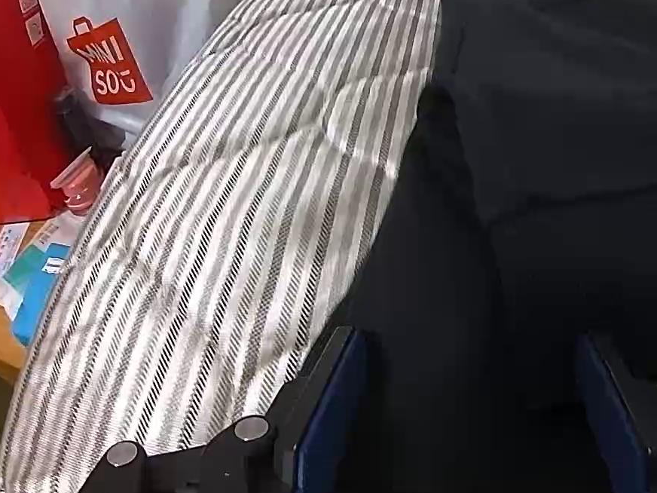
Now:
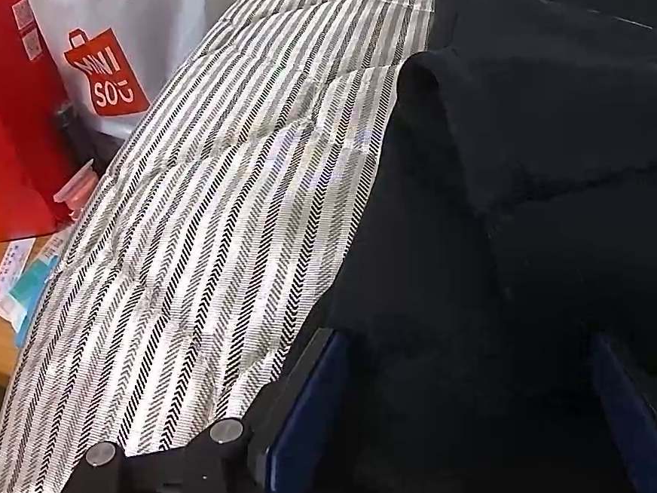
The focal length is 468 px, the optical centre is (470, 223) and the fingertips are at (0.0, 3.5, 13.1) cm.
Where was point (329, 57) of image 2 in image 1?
[338, 64]
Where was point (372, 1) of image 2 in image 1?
[379, 8]
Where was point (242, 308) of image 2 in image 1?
[258, 309]
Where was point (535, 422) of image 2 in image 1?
[534, 424]
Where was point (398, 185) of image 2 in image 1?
[412, 196]
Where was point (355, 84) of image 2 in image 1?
[364, 93]
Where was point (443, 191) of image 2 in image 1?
[452, 202]
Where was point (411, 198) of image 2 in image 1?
[423, 209]
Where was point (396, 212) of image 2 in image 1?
[410, 221]
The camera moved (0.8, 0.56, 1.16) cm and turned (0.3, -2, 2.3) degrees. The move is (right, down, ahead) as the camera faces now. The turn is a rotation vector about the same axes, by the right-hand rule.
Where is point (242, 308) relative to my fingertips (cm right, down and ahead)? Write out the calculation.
Same point in image 1: (258, 309)
Lens distortion: too large to triangulate
Depth by eye ≈ 13.6 cm
Right of the camera ≈ -7.3 cm
Down from the camera ≈ 2.7 cm
From the fingertips = (right, down, depth) - fingertips = (-7.3, 2.7, 13.6) - (0.0, 3.5, 13.1) = (-7.3, -0.8, 0.5) cm
Between the fingers? no
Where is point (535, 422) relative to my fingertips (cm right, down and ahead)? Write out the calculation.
Same point in image 1: (534, 424)
Lens distortion: large, but it has little effect on this depth
With the camera's turn undone = (534, 424) rotated by (-0.3, 2, -2.3) degrees = (559, 425)
Shift in x = 559 - 535 = 24 px
Pixels from centre = 559 - 470 = 89 px
Depth = (focal length * move right - pixels from centre * move ahead) / shift = (468 * 0.8 - 89 * 1.16) / 24 = (374.4 - 103.24) / 24 = 271.16 / 24 = 11.3 cm
Right of the camera ≈ 1.7 cm
Down from the camera ≈ 5.2 cm
From the fingertips = (right, down, depth) - fingertips = (1.7, 5.2, 11.3) - (0.0, 3.5, 13.1) = (1.7, 1.7, -1.8) cm
Between the fingers? maybe
